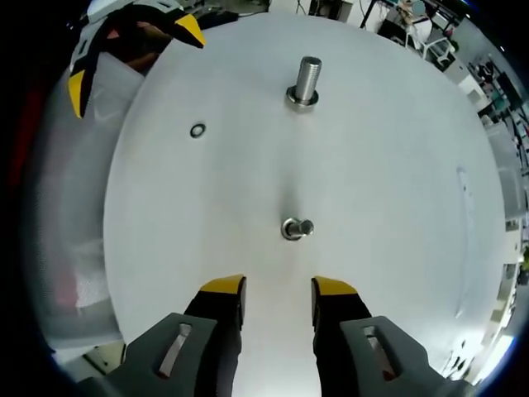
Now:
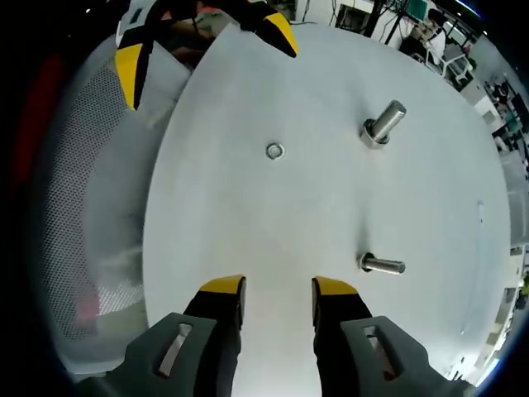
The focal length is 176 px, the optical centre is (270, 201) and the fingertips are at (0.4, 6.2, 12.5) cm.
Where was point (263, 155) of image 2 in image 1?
[187, 136]
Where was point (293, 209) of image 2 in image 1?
[212, 181]
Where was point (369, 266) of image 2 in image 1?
[296, 234]
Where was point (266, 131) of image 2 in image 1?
[193, 114]
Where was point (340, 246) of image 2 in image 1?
[262, 213]
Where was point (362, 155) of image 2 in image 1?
[288, 121]
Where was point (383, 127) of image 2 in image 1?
[305, 88]
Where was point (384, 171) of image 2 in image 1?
[315, 133]
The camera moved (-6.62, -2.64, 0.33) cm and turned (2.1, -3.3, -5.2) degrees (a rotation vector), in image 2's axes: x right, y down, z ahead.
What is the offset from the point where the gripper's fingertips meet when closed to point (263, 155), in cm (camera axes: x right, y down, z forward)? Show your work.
Match in image 1: (187, 136)
Lens distortion: too large to triangulate
Estimated depth ≈ 17.4 cm
Right of the camera ≈ -0.8 cm
Down from the camera ≈ -4.7 cm
Offset = (right, down, depth) − fingertips = (-0.8, -4.7, 17.4) − (0.4, 6.2, 12.5) = (-1.2, -10.9, 4.9) cm
If I closed now, would that point be between the fingertips? no
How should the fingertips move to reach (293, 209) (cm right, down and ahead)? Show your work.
Match in image 1: (212, 181)
Lens distortion: small
Without the rotation = (212, 181) rotated by (-2.1, 3.3, 5.2) degrees = (225, 183)
Shift in x = 225 − 293 = -68 px
Pixels from centre = 225 − 270 = -45 px
Depth = (focal length × move right − pixels from centre × move ahead) / shift = (176 × (-6.62) − (-45) × 0.33) / (-68) = (-1165.12 − (-14.85)) / (-68) = -1150.27 / (-68) = 16.9 cm
Right of the camera = (x − centre x) × depth / focal length = (293 − 270) × 16.9 / 176 = 2.2 cm
Down from the camera = (y − centre y) × depth / focal length = (209 − 201) × 16.9 / 176 = 0.8 cm
Offset = (right, down, depth) − fingertips = (2.2, 0.8, 16.9) − (0.4, 6.2, 12.5) = (1.8, -5.4, 4.4) cm
If I closed now, would that point be between the fingertips? no
